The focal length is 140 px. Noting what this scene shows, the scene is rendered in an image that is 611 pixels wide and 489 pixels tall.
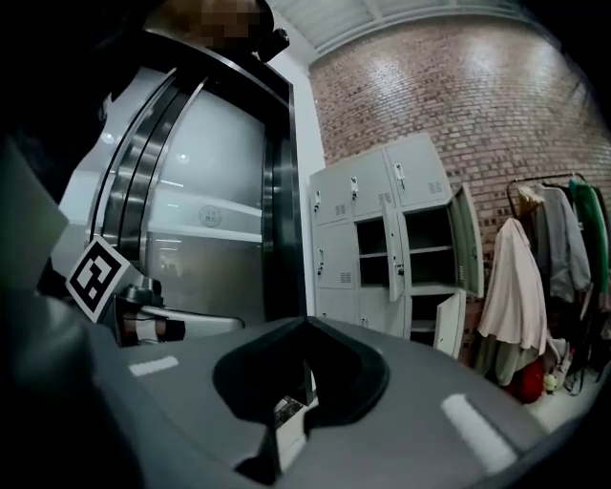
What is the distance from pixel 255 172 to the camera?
1016mm

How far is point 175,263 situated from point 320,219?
0.93 meters

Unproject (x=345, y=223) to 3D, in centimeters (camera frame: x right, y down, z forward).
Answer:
(25.2, -13.1, 91.5)

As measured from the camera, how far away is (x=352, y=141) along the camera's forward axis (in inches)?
51.86

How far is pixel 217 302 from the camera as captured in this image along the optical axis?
69.8 cm

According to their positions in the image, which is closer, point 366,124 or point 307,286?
point 307,286

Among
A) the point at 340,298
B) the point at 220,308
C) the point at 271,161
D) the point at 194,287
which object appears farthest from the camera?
the point at 271,161

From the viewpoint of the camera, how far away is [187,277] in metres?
0.60

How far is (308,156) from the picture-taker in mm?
1245

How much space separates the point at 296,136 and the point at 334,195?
711 mm

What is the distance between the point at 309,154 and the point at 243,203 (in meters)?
0.83

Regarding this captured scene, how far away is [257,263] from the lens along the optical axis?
3.102 ft

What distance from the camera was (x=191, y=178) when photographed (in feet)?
2.14

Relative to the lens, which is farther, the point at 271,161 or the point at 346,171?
the point at 271,161

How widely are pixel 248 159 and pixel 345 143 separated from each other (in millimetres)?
1060

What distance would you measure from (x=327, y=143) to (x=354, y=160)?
888mm

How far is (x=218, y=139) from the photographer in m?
0.78

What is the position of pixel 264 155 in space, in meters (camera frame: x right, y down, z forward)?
(-0.357, -0.764, 1.101)

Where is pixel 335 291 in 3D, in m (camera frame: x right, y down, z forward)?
(0.194, 0.318, 0.922)

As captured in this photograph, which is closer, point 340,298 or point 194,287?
point 194,287

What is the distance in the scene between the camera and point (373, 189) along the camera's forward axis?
80.3 centimetres

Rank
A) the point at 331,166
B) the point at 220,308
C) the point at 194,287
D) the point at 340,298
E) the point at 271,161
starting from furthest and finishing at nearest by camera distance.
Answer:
the point at 271,161 > the point at 331,166 > the point at 340,298 > the point at 220,308 > the point at 194,287

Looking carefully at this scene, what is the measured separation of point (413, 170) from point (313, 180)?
2.348 feet
